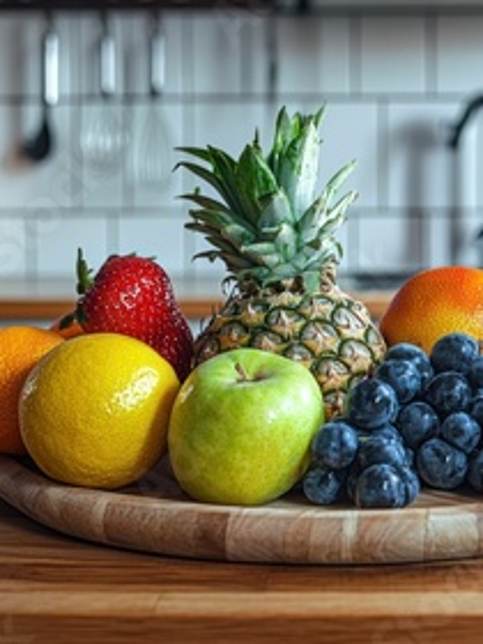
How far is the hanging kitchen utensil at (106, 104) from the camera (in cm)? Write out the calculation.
Edge pixels: (109, 13), (89, 172)
Physical size ≈ 34.3 cm
Size in the image = √((109 - 89)² + (172 - 13)²) = 160 px
Focal length ≈ 1320 px
Distance from the camera = focal length · physical size / size in the image = 1320 · 34.3 / 160 = 283.0 cm
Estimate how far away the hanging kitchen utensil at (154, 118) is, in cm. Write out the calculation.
Edge pixels: (157, 11), (152, 192)
Physical size ≈ 38.6 cm
Size in the image = √((157 - 152)² + (192 - 11)²) = 181 px
Distance from the camera = focal length · physical size / size in the image = 1320 · 38.6 / 181 = 281.5 cm
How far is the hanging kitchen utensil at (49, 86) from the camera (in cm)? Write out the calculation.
Edge pixels: (52, 14), (24, 158)
Physical size ≈ 31.0 cm
Size in the image = √((52 - 24)² + (158 - 14)²) = 147 px
Distance from the camera = focal length · physical size / size in the image = 1320 · 31.0 / 147 = 278.4 cm
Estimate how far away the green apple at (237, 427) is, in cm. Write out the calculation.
Edge pixels: (168, 424), (324, 424)
Physical size ≈ 9.4 cm
Size in the image = 324 - 168 = 156 px
Distance from the camera = focal length · physical size / size in the image = 1320 · 9.4 / 156 = 79.5 cm
